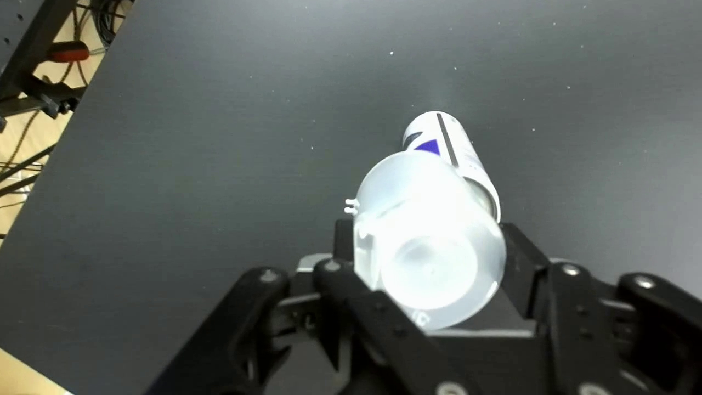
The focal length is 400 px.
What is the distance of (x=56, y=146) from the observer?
454mm

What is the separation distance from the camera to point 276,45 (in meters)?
0.378

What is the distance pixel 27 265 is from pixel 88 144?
0.219m

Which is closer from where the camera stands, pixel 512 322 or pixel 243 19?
pixel 243 19

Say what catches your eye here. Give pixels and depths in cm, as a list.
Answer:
- bottle (451, 143): 28.4 cm
- lid (432, 241): 14.7 cm

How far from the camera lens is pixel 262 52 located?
1.252 feet

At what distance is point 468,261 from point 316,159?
28.8 centimetres

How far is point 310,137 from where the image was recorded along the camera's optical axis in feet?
1.345

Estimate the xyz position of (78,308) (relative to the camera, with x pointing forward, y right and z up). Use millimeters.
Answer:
(552, -378, -149)

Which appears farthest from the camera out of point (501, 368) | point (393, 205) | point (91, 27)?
point (91, 27)

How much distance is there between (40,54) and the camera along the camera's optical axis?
1.398 ft

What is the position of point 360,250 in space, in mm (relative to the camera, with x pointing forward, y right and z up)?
(159, 3, -20)

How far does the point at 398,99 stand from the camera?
38.4cm

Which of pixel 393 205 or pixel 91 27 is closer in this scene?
pixel 393 205

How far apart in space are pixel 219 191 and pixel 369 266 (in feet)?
1.090

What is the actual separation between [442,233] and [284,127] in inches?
11.60

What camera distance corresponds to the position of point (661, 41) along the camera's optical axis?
339 mm

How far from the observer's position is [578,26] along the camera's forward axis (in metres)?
0.341
